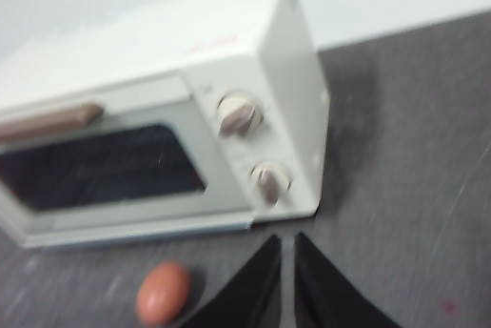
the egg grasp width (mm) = 44
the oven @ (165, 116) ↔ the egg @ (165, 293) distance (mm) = 155
